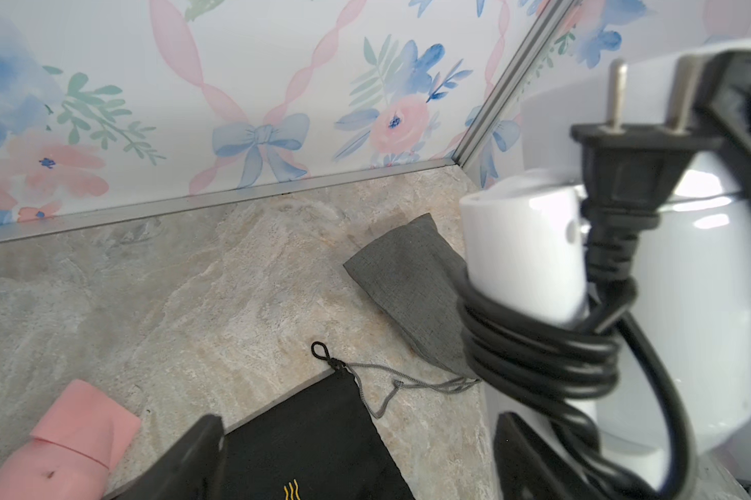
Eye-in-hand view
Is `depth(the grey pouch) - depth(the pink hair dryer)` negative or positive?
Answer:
Positive.
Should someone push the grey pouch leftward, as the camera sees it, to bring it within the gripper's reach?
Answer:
Yes.
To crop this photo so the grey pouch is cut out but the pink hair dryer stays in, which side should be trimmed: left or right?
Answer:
Right.
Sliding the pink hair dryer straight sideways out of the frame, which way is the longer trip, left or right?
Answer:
Right.
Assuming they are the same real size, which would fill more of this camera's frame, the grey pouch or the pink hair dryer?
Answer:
The pink hair dryer.
